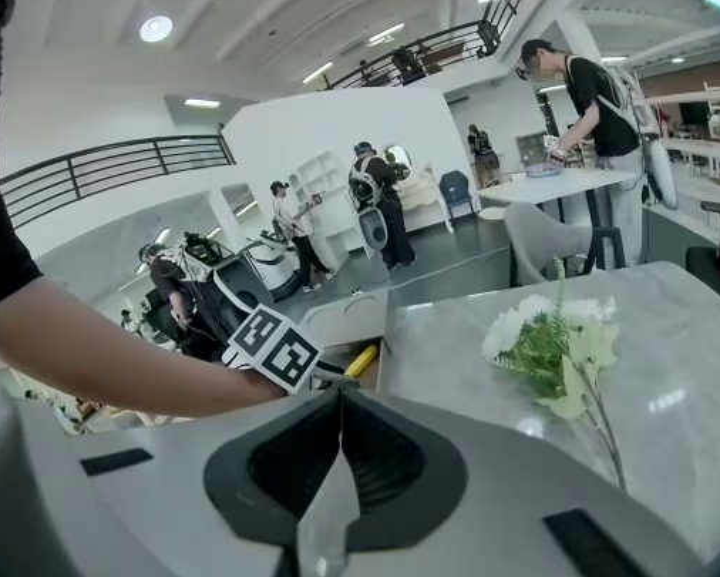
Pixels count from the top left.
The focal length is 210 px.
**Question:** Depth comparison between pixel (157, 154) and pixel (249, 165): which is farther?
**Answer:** Pixel (249, 165)

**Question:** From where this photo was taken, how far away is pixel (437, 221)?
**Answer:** Approx. 3.43 m

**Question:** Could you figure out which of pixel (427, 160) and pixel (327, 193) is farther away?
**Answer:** Pixel (327, 193)

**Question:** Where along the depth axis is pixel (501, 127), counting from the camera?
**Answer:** Approx. 4.10 m

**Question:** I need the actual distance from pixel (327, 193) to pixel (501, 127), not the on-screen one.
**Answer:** Approx. 4.76 m

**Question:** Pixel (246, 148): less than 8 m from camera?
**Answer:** Yep

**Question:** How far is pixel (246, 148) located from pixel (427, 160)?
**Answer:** Approx. 3.34 m

